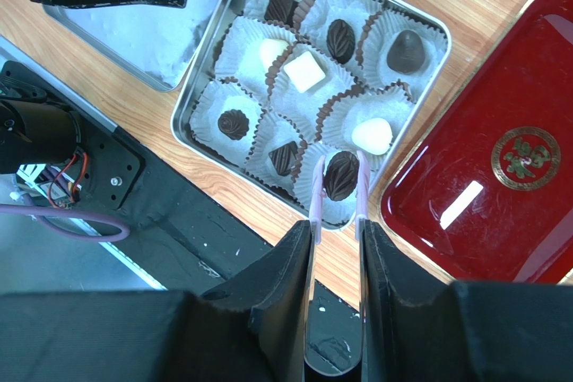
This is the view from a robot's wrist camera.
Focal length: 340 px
How much is the distance from the dark oval chocolate at pixel (406, 54) to the crinkled white paper cup at pixel (392, 22)? Tell me briefly. -> Just about 0.030 metres.
So how far is the glossy red tray at pixel (548, 150) from the dark ribbed chocolate at pixel (340, 40)? Tell me briefly. -> Approximately 0.201 metres.
How wide is the dark oval chocolate at pixel (406, 54) from the gripper's point of view? Tell me briefly. -> Somewhere near 0.030 metres.
